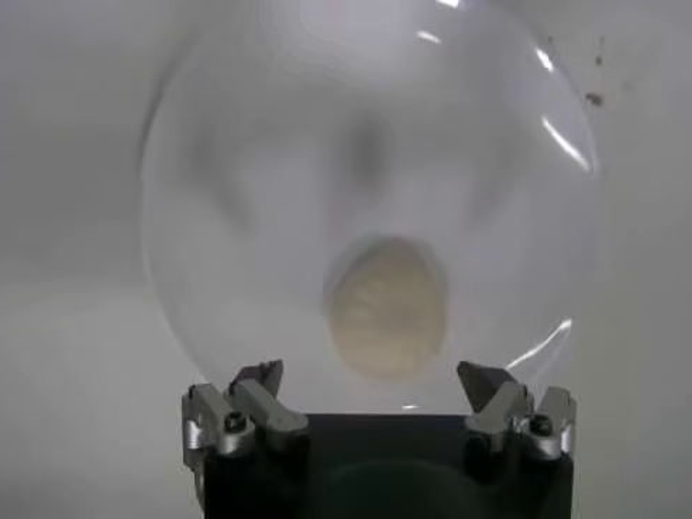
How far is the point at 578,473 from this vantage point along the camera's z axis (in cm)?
37.0

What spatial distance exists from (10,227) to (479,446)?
0.300 metres

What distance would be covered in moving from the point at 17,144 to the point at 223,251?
0.142m

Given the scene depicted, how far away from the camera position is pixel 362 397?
1.087 ft

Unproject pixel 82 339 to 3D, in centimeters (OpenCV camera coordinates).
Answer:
(-17.1, 5.2, 29.9)

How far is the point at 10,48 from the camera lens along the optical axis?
0.283 m

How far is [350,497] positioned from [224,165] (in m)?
0.225

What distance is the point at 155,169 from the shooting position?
28.1 centimetres

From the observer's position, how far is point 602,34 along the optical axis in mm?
350

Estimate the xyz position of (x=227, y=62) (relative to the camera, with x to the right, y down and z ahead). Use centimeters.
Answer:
(-7.3, -12.2, 28.7)

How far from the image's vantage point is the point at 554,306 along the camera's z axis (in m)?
0.353

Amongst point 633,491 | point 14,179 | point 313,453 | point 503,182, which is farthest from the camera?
point 633,491

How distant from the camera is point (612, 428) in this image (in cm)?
37.4

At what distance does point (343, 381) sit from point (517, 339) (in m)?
0.137

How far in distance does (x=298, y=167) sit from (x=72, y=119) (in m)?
0.144

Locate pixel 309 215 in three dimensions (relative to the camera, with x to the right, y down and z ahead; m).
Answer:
(-0.025, -0.030, 0.313)

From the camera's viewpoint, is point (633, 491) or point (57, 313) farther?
point (633, 491)

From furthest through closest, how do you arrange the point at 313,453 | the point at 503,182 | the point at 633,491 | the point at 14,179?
the point at 633,491
the point at 503,182
the point at 14,179
the point at 313,453

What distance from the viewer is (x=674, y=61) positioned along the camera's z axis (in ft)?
1.190

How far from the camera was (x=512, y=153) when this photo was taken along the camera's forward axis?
33.6 cm

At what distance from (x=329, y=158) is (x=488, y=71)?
0.427 feet

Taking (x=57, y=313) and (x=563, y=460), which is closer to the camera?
(x=563, y=460)
